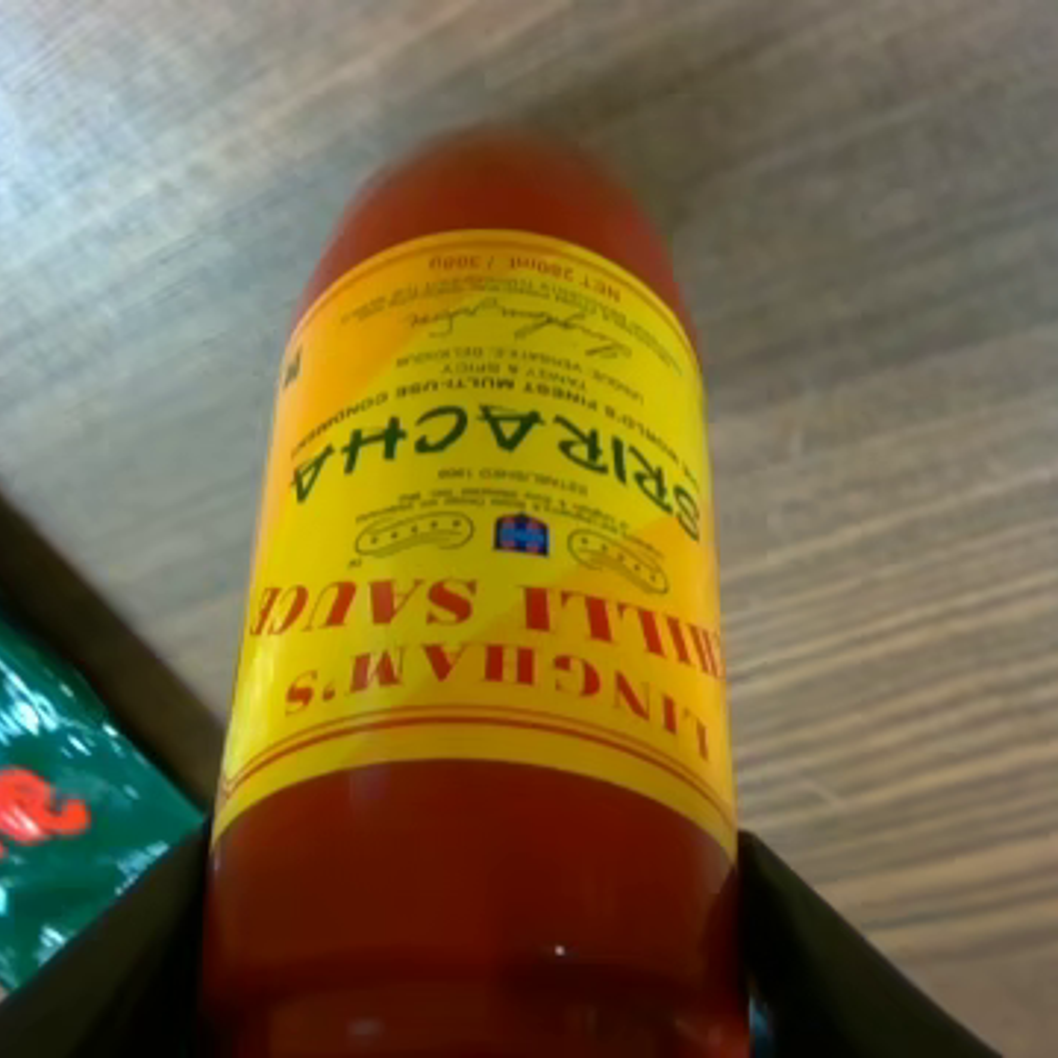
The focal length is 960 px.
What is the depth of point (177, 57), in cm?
18.2
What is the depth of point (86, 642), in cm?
26.2
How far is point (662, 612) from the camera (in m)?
0.09
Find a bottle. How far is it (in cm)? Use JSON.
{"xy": [474, 894], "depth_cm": 6.9}
